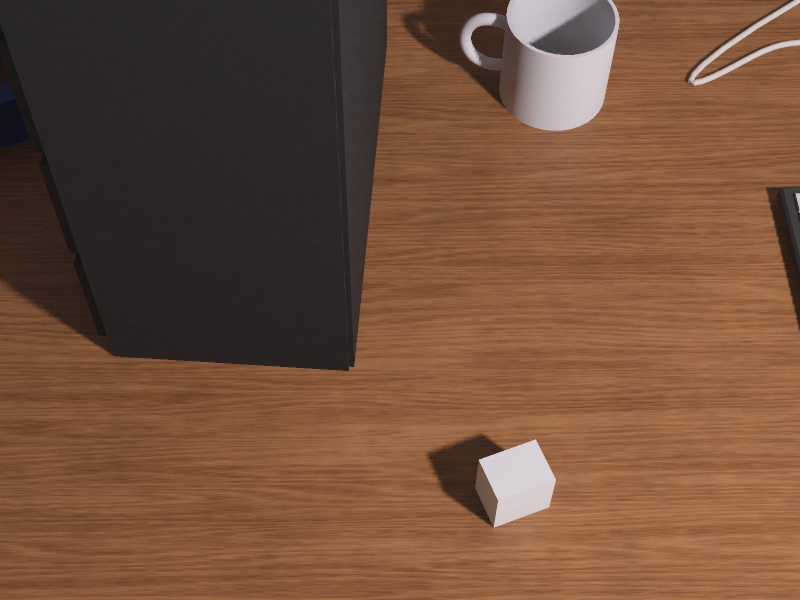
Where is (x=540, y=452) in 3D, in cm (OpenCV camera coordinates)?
(9.1, 9.9, 84.7)

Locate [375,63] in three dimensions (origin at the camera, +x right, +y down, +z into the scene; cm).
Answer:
(-1.8, -17.5, 96.2)

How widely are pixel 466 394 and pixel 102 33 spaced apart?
1.255 feet

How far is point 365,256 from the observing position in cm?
98.4

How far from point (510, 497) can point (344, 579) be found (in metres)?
0.120

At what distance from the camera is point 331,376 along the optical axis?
36.46 inches

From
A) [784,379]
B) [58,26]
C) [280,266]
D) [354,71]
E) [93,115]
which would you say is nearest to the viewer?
[58,26]

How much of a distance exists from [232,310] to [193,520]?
14.2cm

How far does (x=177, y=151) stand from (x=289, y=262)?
0.387ft

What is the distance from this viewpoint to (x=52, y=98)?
70.6cm

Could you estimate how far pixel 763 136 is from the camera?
105.3 cm

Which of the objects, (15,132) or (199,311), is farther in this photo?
(15,132)

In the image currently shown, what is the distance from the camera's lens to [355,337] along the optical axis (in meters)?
0.924

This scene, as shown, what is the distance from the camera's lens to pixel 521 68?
1014 millimetres

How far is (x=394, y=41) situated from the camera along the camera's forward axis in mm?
1108

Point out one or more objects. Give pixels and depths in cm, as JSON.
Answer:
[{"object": "mug", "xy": [546, 76], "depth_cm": 100.5}]

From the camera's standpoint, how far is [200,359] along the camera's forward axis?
0.929 m

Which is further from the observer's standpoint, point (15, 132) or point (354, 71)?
point (15, 132)
